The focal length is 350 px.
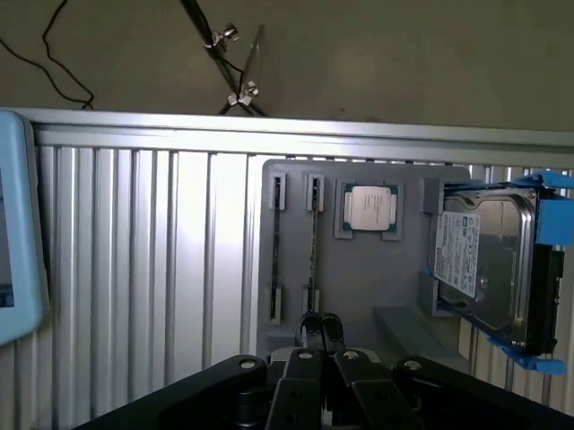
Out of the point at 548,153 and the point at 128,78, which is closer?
the point at 548,153

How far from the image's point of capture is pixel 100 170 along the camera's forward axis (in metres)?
0.357

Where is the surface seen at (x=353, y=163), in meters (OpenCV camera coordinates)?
(0.066, -0.055, 0.348)

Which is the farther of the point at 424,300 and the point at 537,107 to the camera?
the point at 537,107

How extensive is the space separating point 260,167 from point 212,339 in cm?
18.6

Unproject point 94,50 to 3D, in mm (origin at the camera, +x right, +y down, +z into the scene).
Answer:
(-638, -561, 1161)

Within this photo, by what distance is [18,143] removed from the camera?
31.7 cm

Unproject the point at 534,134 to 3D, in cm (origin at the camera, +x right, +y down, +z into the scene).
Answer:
(25.2, -8.6, 35.4)

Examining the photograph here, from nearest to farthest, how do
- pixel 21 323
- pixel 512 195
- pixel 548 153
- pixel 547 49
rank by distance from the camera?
pixel 512 195 < pixel 21 323 < pixel 548 153 < pixel 547 49

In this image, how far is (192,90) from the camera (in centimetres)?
116.6

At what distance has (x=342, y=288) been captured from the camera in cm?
35.2

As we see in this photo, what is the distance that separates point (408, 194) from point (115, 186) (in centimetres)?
29.5

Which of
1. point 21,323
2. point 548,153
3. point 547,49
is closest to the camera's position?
point 21,323

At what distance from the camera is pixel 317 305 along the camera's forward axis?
33.2cm

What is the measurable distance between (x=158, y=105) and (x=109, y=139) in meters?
0.899

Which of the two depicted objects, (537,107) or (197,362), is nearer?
(197,362)

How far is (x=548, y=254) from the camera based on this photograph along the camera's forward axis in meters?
0.203

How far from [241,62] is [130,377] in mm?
1044

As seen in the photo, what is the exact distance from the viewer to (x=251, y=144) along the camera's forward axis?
35.5 centimetres

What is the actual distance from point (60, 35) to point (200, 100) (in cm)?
51.5

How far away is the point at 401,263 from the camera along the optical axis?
1.152 feet

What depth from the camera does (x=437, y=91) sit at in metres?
1.171

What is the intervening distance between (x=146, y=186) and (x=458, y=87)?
1158 millimetres
